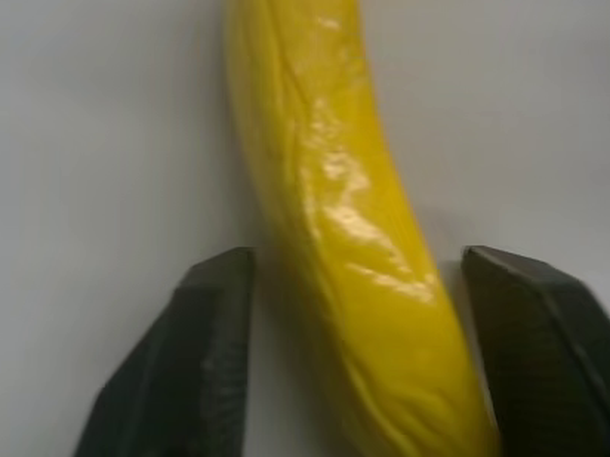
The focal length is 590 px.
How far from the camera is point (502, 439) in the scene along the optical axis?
0.08m

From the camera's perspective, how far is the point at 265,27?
0.271ft

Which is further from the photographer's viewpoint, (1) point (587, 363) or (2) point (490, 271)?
(2) point (490, 271)

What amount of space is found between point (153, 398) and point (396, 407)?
0.03 m

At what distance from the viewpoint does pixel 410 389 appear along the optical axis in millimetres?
74

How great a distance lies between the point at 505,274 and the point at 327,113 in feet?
0.11

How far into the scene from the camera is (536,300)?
0.07m

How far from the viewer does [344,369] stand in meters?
0.08

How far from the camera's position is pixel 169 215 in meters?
0.10

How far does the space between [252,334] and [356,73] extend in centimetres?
4.4

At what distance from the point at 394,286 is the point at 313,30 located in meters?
0.04

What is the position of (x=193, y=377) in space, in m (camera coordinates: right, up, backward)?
(-0.012, -0.017, -0.064)

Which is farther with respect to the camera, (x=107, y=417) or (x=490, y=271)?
(x=490, y=271)

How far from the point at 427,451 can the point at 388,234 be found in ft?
0.09

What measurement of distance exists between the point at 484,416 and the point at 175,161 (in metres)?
0.06

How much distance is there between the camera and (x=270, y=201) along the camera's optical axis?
3.28 inches

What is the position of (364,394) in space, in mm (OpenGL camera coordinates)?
(8, -21, -75)

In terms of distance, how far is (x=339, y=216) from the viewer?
7.7 centimetres

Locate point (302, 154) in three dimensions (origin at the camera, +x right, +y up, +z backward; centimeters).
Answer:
(0.0, 1.0, -7.8)

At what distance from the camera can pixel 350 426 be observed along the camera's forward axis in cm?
8.1
